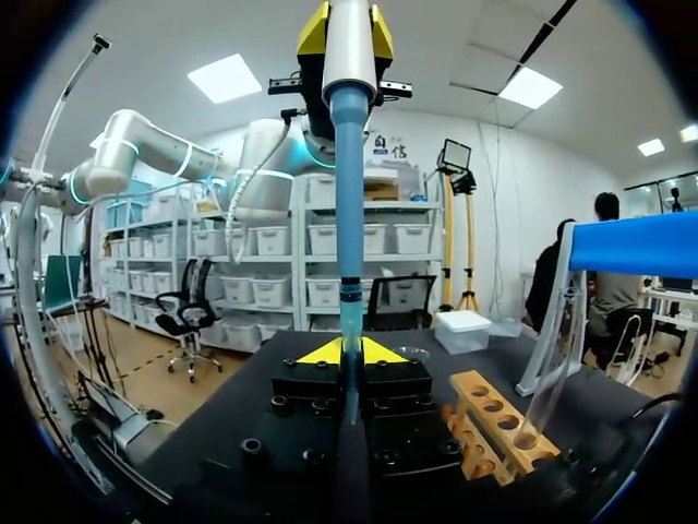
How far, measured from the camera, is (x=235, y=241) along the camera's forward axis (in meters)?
1.81

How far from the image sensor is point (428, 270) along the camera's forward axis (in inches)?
83.47

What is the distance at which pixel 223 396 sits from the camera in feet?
0.91

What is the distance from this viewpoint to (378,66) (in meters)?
0.13

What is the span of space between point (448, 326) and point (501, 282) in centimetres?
227.9

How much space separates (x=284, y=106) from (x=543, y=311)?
10.117ft

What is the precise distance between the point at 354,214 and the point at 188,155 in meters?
0.61

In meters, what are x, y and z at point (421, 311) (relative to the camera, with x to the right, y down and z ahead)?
(0.475, 0.390, 1.534)

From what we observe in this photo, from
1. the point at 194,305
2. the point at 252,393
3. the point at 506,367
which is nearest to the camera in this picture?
the point at 252,393

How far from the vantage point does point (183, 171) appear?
1.494ft

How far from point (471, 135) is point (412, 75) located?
1077 mm

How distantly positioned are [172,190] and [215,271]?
4.413 ft

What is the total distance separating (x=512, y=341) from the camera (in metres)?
0.45

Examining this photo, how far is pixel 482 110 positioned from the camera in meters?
2.00

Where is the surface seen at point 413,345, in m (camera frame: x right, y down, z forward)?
(0.147, 0.218, 0.519)

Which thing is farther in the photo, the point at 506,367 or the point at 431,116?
the point at 431,116

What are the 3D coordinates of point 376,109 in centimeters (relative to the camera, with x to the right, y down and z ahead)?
(26.8, -169.3, 227.8)

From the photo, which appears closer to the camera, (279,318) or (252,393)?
(252,393)

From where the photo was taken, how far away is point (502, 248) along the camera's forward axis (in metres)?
2.22

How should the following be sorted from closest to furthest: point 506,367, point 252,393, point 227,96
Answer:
1. point 252,393
2. point 506,367
3. point 227,96

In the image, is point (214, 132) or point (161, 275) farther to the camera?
point (214, 132)

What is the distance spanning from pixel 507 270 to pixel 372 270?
1594 mm

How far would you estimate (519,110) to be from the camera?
177.0 centimetres
